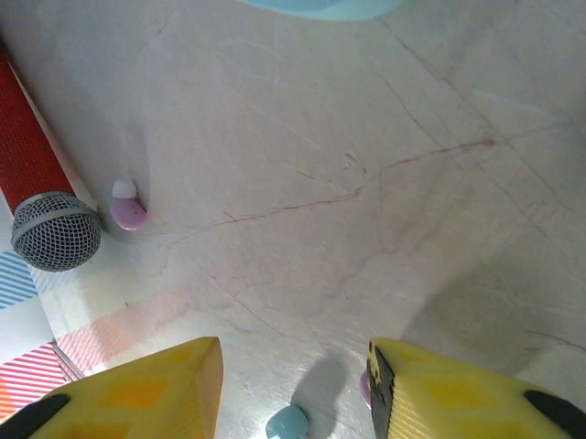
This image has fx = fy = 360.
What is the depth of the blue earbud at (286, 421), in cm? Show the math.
Actual size ≈ 1.8 cm
Edge pixels: (268, 421), (309, 421)
Size in the image = 309 − 268 = 41 px
Distance from the camera = focal length × actual size ÷ size in the image = 360 × 1.8 ÷ 41 = 15.8 cm
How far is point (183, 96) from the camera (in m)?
0.144
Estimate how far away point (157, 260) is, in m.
0.209
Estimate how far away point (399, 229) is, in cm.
9.7
